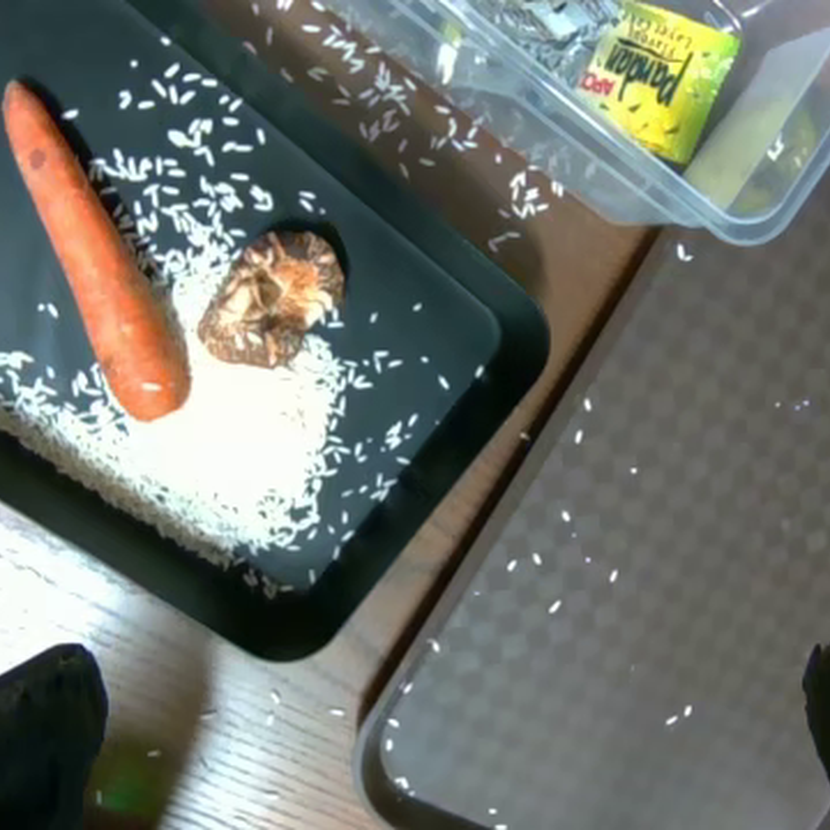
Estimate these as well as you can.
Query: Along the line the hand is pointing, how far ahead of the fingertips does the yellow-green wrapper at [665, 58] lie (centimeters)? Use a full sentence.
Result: In the gripper's forward direction, the gap from the tips to the yellow-green wrapper at [665, 58] measures 29.0 cm.
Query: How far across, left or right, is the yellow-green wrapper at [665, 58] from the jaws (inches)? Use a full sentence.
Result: Compared with the fingertips, the yellow-green wrapper at [665, 58] sits off to the side by 3.6 in to the right.
